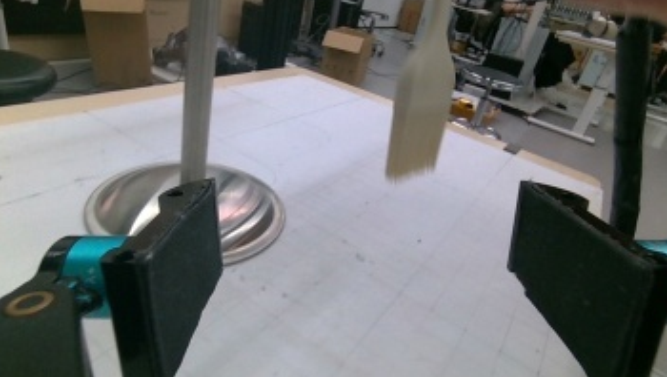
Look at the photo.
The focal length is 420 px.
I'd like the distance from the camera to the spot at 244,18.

310.1 centimetres.

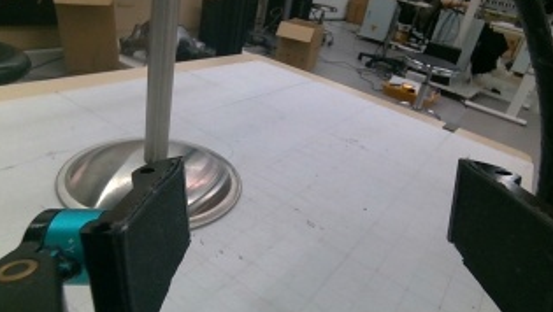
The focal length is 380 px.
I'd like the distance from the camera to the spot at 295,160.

40.7 centimetres.

